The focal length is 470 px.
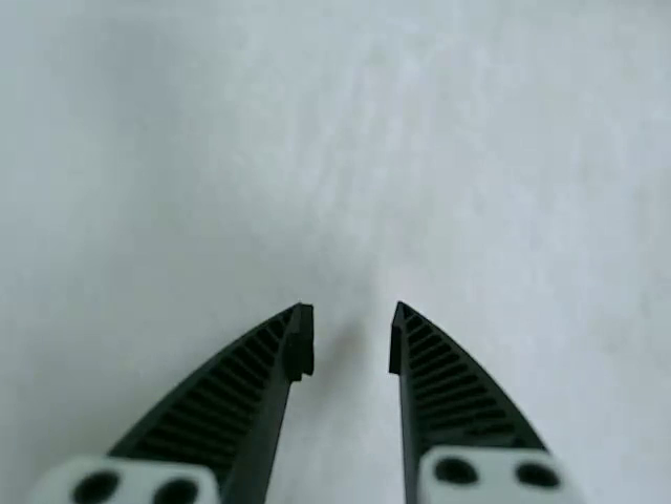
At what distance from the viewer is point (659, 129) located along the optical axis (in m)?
0.13

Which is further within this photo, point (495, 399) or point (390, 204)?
point (390, 204)

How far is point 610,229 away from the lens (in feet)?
0.44

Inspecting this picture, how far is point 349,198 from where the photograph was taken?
14.9cm

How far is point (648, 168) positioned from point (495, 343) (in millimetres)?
65

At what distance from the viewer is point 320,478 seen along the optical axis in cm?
14.3

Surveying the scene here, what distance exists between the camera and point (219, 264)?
0.15 metres

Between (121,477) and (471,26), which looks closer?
(121,477)

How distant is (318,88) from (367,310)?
0.07 meters

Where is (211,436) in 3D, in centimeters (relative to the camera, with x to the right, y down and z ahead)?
(-2.2, 3.3, 8.4)

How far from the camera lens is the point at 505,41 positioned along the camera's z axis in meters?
0.14

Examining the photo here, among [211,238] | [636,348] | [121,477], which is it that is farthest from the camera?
[211,238]

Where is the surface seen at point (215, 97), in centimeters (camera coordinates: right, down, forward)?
(-4.0, -5.2, 16.0)

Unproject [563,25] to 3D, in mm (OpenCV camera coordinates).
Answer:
(68, -67, 141)

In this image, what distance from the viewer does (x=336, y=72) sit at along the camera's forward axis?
6.01 inches

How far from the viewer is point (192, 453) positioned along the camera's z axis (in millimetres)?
80

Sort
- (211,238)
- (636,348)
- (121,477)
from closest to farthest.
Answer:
(121,477), (636,348), (211,238)

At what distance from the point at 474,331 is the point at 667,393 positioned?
53 mm

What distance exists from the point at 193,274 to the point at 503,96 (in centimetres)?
11.2

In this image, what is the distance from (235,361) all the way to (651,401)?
11.2 cm

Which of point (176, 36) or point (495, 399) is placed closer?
point (495, 399)

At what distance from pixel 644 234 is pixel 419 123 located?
0.233 ft

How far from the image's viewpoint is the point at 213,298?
0.15m
